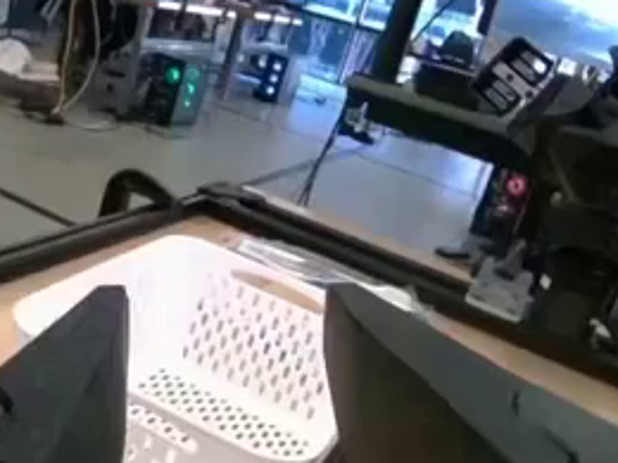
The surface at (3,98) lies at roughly 450.4 centimetres from the camera.
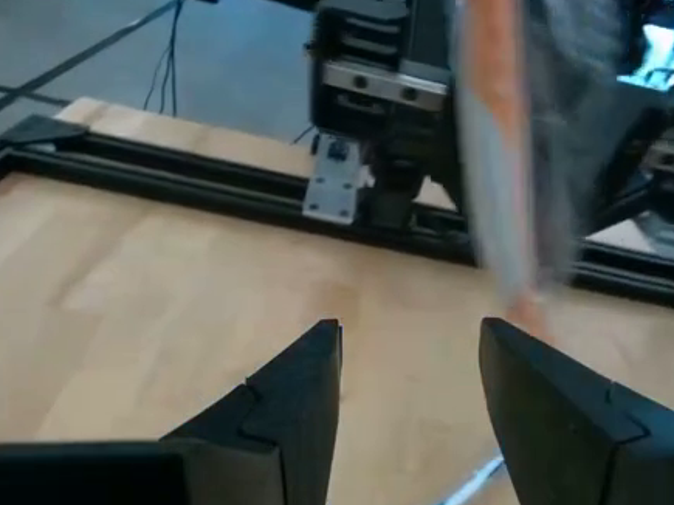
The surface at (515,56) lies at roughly 15.6 centimetres from the camera.
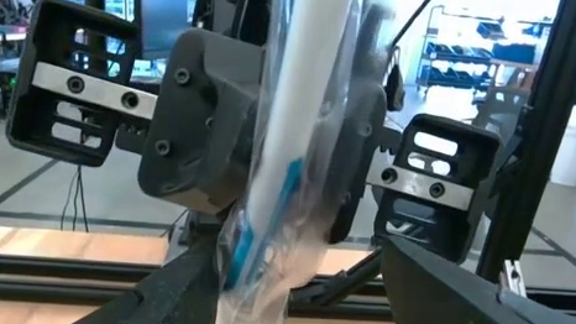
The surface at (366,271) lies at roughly 50.5 centimetres from the camera.
